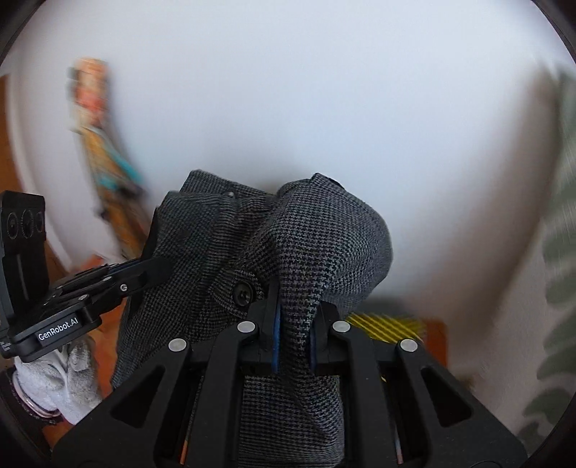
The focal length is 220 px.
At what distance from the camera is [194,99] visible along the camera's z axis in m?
0.201

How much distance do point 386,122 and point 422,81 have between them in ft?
0.178

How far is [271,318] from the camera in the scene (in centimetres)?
8.1

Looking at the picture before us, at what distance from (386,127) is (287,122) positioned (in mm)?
92

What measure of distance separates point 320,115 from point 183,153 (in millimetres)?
174

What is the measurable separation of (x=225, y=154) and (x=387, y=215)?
0.186 metres

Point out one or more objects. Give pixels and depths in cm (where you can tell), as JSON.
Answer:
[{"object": "black button", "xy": [243, 292]}, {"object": "pants", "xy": [324, 238], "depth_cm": 10.0}]

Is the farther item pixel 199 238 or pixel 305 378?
pixel 199 238

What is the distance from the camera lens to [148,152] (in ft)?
0.859

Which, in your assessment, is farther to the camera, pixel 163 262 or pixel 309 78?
pixel 309 78

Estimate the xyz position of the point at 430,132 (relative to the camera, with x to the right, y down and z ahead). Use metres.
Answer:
(0.126, -0.085, 0.156)

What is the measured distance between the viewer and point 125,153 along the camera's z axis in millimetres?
275

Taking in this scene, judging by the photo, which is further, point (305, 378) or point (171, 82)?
point (171, 82)

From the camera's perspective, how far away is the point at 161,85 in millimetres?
196

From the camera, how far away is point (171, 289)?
0.140 m

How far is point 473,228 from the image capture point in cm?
18.6

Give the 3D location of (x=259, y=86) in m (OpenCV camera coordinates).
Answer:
(-0.028, -0.134, 0.179)

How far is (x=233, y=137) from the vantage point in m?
0.218
